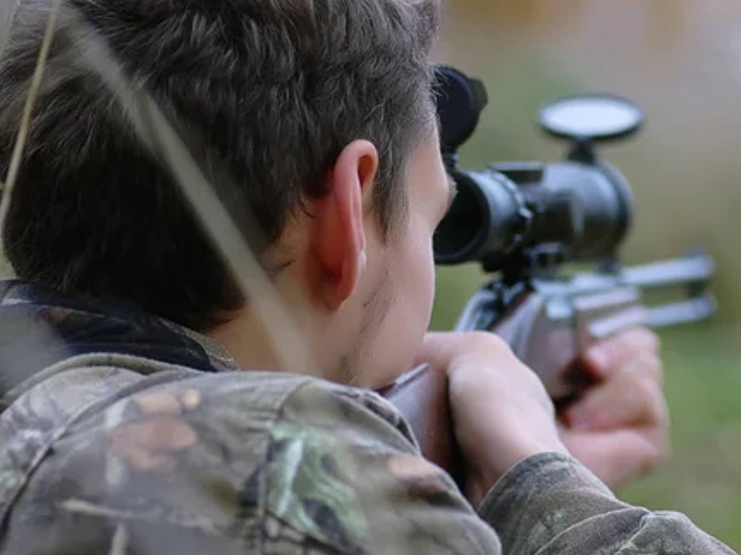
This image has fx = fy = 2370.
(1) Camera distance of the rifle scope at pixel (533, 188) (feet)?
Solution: 5.0
